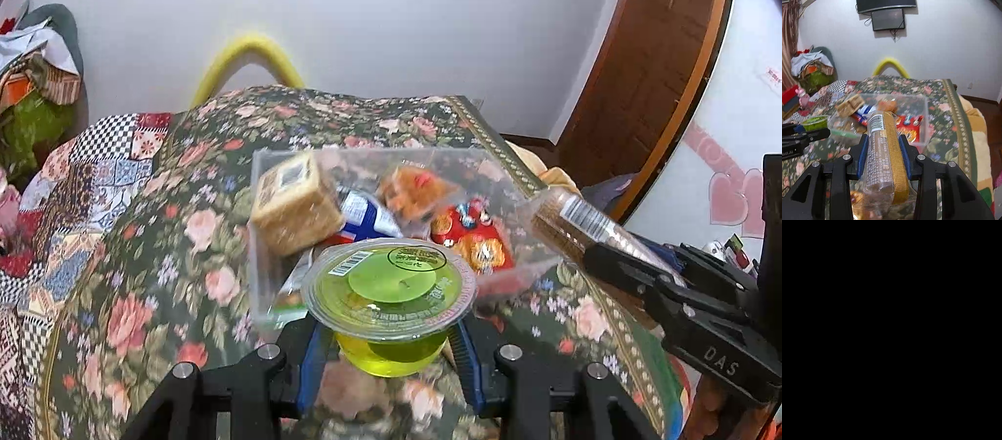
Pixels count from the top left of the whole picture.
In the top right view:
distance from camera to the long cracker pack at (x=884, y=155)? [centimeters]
Around 8.3 cm.
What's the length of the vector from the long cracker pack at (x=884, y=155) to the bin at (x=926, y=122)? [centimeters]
Best guess: 16.2 cm.
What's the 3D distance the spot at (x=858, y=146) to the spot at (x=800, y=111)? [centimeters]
Just about 102.0 cm.
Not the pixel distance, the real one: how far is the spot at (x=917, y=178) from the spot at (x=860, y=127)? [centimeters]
It comes to 23.2 cm.
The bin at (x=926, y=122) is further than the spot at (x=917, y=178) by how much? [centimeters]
The bin at (x=926, y=122) is farther by 15.8 cm.
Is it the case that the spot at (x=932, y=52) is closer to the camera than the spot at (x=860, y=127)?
no
